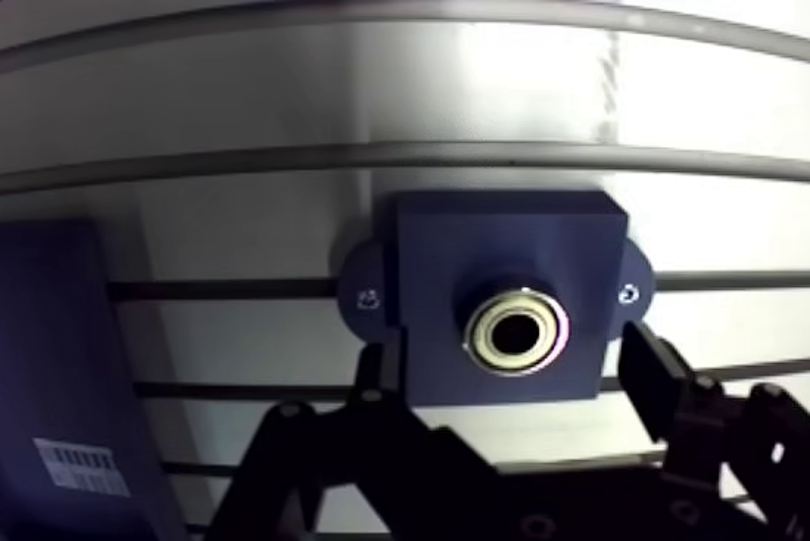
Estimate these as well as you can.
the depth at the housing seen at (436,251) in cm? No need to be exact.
18 centimeters
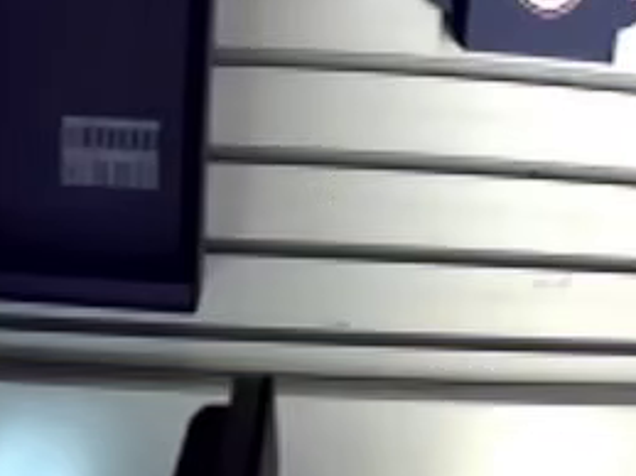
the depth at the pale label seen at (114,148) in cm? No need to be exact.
46 centimeters
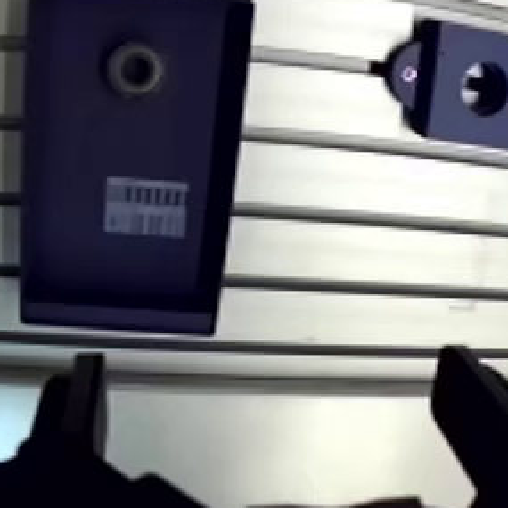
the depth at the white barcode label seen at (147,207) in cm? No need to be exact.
43 centimeters
